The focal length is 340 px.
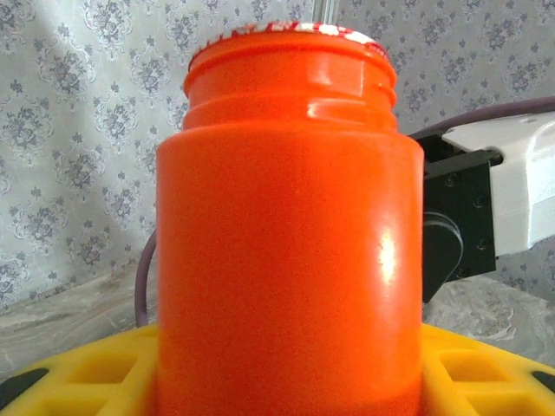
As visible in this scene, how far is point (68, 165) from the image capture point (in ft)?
1.512

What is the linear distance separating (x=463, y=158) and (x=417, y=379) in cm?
12.1

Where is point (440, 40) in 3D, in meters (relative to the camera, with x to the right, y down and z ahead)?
(0.311, -0.330, 0.661)

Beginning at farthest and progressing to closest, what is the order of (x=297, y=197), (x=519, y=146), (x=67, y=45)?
(x=67, y=45), (x=519, y=146), (x=297, y=197)

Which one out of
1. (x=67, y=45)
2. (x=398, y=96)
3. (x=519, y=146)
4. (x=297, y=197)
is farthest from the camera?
(x=398, y=96)

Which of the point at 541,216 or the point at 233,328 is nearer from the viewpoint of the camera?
the point at 233,328

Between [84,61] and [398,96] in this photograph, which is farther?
[398,96]

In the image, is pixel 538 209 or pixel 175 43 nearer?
pixel 538 209

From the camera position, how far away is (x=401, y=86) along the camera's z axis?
2.383ft

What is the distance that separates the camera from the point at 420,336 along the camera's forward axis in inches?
2.42

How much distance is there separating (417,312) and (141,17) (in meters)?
0.556

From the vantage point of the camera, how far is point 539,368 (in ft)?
0.198

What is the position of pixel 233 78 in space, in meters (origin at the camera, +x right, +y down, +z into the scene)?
(-0.008, -0.021, 0.054)

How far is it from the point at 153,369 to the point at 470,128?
0.191 meters

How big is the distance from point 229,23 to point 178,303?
0.651 meters

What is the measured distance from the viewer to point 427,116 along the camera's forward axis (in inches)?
27.99

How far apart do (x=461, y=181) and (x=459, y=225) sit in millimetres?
21

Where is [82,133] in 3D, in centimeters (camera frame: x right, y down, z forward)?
(-27.3, -10.4, 46.3)

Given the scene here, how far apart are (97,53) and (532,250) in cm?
81.3

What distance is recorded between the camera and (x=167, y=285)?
0.055 metres

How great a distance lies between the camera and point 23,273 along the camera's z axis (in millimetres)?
457

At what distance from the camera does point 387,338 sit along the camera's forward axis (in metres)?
0.053

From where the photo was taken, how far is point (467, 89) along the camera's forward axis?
654mm
